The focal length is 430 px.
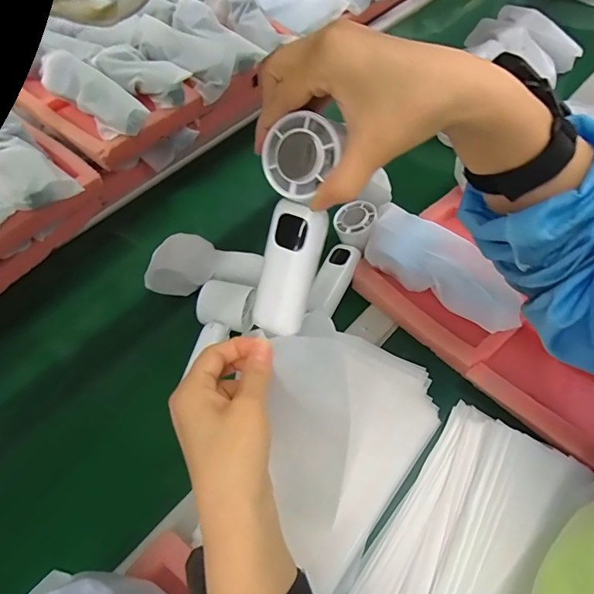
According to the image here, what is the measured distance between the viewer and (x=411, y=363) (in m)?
0.45

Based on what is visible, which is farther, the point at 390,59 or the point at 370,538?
the point at 370,538

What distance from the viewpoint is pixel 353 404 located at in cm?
43.5

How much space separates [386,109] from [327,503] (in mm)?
301

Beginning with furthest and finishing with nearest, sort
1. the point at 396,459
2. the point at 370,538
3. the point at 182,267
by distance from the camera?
the point at 182,267 → the point at 396,459 → the point at 370,538

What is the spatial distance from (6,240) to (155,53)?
35.4 centimetres

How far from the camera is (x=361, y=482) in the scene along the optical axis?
0.39 m

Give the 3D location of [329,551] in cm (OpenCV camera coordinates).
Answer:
(2.7, 21.3, 35.9)

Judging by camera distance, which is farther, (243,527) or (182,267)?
(182,267)

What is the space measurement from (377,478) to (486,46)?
729 millimetres

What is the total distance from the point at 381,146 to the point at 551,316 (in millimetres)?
196

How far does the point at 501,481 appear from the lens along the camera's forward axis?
0.36 meters

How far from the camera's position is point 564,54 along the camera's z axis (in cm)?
71.8

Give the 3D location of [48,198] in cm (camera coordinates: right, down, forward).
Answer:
(-29.8, -11.8, 51.3)

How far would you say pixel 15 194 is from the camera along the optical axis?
1.643 ft

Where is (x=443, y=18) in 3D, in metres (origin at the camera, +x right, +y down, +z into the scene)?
(0.359, -0.684, 1.049)

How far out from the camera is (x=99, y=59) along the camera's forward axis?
2.037ft

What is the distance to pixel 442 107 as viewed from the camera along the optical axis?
23.6 cm

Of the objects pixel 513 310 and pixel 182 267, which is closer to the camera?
pixel 513 310

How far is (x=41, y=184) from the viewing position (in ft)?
1.67

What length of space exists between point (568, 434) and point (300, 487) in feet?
0.79

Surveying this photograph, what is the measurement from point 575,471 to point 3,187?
0.66 metres

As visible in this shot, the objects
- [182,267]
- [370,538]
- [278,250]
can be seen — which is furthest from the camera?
[182,267]
